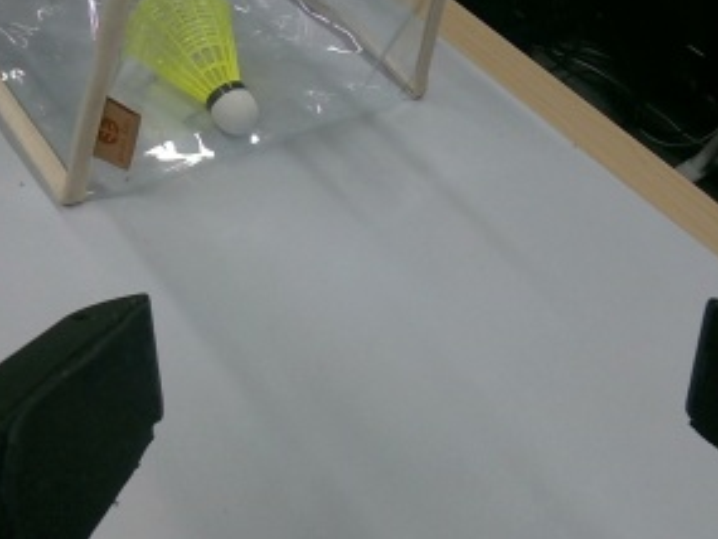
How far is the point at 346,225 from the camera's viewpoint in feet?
1.02

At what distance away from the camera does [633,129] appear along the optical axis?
1616 mm

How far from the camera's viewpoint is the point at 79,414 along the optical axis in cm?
6.6

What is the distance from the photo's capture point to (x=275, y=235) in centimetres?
29.6

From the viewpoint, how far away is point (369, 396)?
0.25m

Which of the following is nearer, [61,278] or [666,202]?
[61,278]

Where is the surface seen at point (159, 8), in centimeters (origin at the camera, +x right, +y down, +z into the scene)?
(-11.3, -14.9, 31.8)

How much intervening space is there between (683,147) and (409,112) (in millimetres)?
1560

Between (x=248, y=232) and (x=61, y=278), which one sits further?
(x=248, y=232)

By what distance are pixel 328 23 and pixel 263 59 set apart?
7.7 centimetres

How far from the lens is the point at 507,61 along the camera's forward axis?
19.60 inches

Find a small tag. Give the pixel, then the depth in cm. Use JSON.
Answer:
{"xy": [114, 132], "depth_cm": 26.5}

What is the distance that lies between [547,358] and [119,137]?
0.787 ft

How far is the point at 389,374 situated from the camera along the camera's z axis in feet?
0.85

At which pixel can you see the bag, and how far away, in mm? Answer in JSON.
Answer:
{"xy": [81, 132], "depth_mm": 261}

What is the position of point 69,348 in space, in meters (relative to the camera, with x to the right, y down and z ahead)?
(-0.036, 0.010, 0.069)

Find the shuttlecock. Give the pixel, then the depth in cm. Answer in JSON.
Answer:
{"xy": [197, 41], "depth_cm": 31.9}

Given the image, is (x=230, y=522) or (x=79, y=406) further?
(x=230, y=522)

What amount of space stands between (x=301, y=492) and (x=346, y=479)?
0.063 feet

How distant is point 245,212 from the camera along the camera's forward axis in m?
0.30
